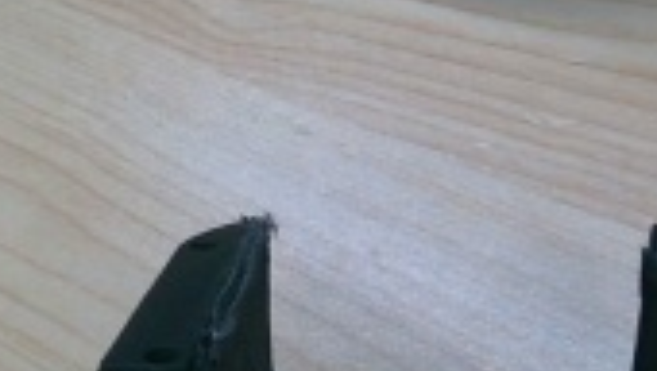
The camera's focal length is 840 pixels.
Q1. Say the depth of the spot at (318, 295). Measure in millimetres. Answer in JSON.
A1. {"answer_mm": 133}

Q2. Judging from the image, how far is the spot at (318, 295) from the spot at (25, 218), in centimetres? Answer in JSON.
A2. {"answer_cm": 5.4}

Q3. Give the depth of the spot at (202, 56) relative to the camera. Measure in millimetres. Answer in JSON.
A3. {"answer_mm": 165}

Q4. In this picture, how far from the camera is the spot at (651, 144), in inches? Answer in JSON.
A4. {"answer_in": 5.6}

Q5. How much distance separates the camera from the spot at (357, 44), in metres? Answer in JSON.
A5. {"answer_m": 0.163}

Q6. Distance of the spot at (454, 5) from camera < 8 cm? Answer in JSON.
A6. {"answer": false}

